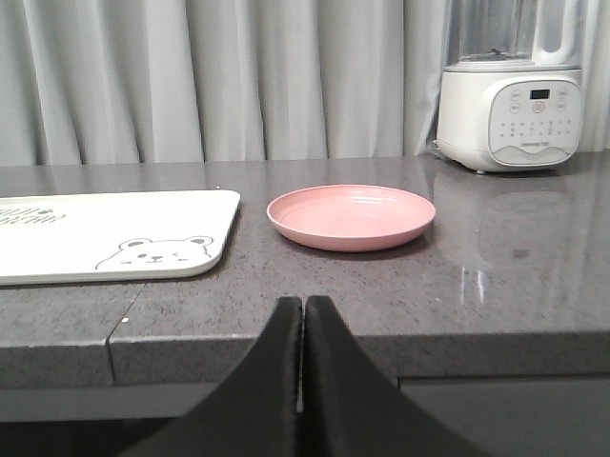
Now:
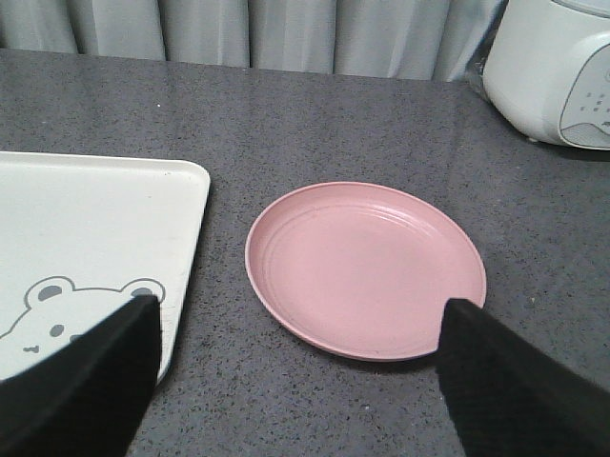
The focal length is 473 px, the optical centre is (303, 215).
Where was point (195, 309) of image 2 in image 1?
[234, 246]
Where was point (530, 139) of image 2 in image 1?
[478, 172]
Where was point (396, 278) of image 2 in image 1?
[375, 224]
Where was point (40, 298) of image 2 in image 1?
[129, 246]
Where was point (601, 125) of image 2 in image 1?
[521, 146]
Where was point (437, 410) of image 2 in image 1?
[405, 270]
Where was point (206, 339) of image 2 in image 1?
[243, 256]
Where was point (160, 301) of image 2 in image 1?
[210, 243]
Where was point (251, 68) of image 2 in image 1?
[266, 160]
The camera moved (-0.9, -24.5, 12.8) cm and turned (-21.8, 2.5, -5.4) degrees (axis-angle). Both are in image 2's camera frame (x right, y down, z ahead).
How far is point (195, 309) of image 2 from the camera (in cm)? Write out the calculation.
In image 1: (234, 246)
Lens distortion: small
With the camera's turn undone = (234, 246) rotated by (21.8, -2.5, 5.4) degrees = (214, 52)
Shift in y = 52 - 309 = -257 px
Pixels from centre = 52 - 215 = -163 px
Depth = (focal length · move down - pixels from centre · move ahead) / shift = (473 · (-24.5) - (-163) · 12.8) / (-257) = (-11588.5 - (-2086.4)) / (-257) = -9502.1 / (-257) = 37.0 cm
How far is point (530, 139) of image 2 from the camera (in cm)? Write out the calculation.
In image 1: (478, 172)
Lens distortion: small
With the camera's turn undone = (478, 172) rotated by (21.8, -2.5, 5.4) degrees = (485, -5)
Shift in y = -5 - 139 = -144 px
Pixels from centre = -5 - 215 = -220 px
Depth = (focal length · move down - pixels from centre · move ahead) / shift = (473 · (-24.5) - (-220) · 12.8) / (-144) = (-11588.5 - (-2816)) / (-144) = -8772.5 / (-144) = 60.9 cm
